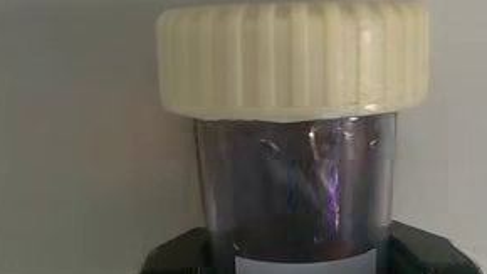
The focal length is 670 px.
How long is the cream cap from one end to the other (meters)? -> 0.032 m
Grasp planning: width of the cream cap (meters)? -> 0.013 m
